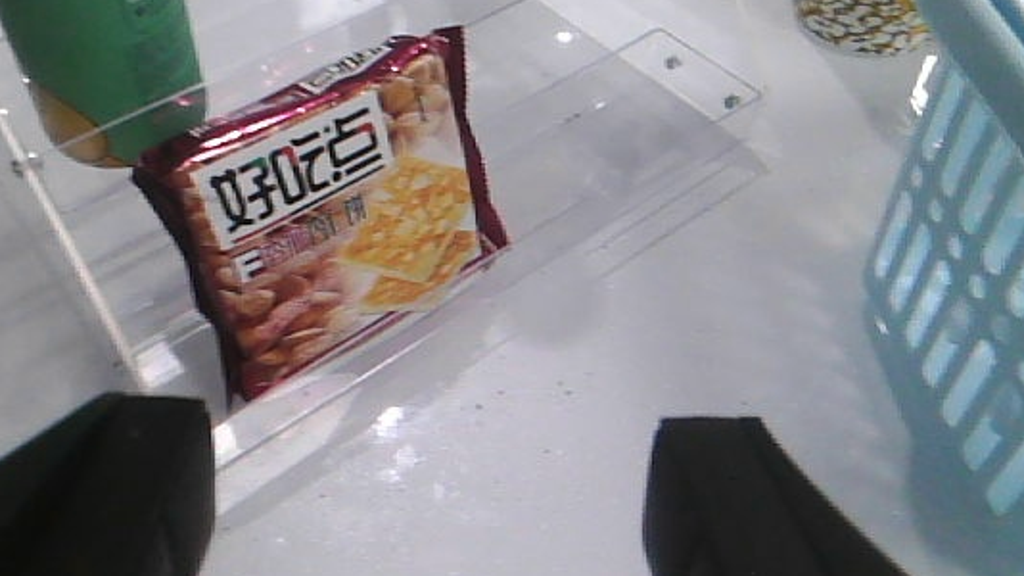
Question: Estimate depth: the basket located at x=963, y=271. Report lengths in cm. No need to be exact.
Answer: 35 cm

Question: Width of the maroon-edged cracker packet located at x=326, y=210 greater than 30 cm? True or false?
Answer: False

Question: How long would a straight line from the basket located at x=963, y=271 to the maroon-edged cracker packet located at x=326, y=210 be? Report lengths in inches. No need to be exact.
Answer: 10 in

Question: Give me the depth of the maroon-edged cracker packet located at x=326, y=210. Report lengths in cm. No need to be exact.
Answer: 37 cm

